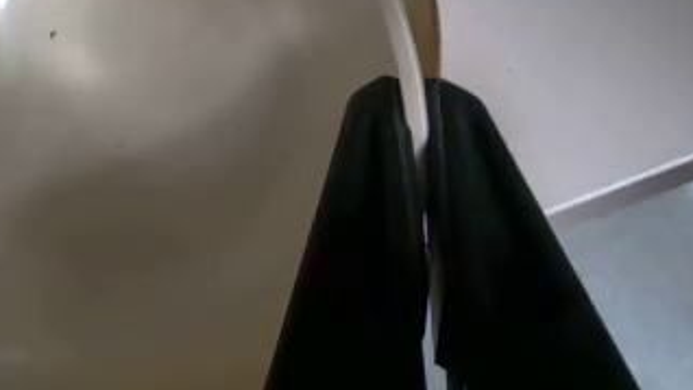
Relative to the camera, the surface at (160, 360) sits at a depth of 6.7 in.
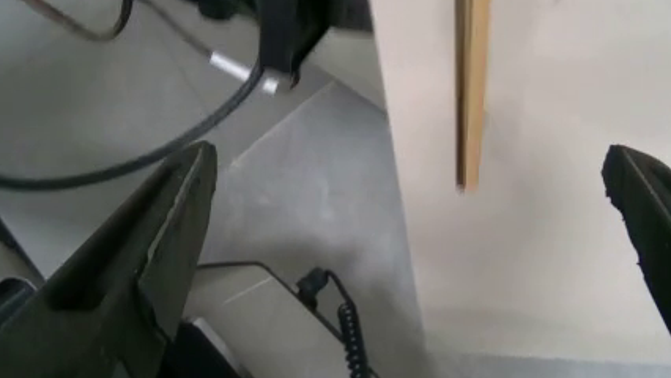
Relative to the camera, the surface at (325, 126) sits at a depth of 39.3 in.
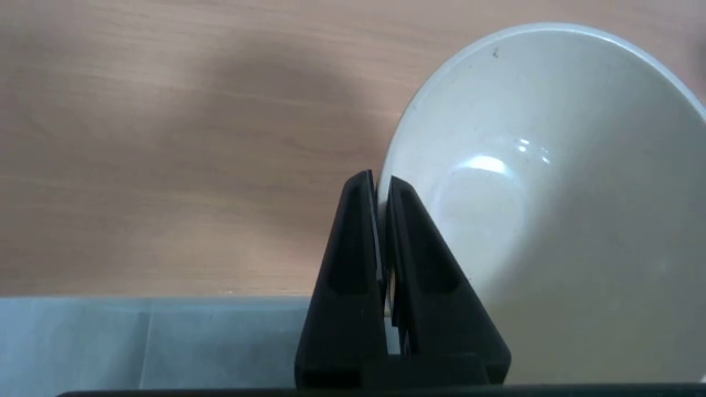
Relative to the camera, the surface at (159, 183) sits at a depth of 8.0 in.
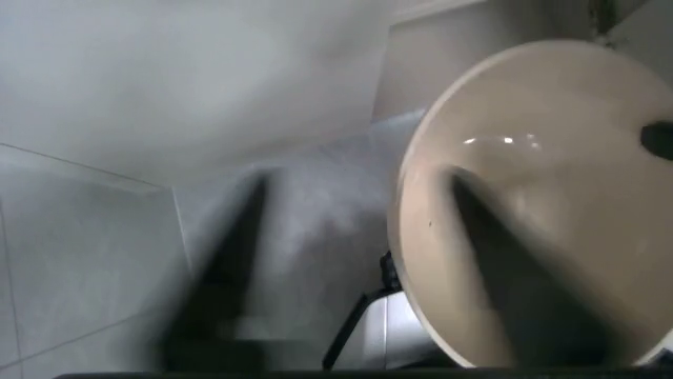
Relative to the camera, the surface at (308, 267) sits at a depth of 27.5 in.
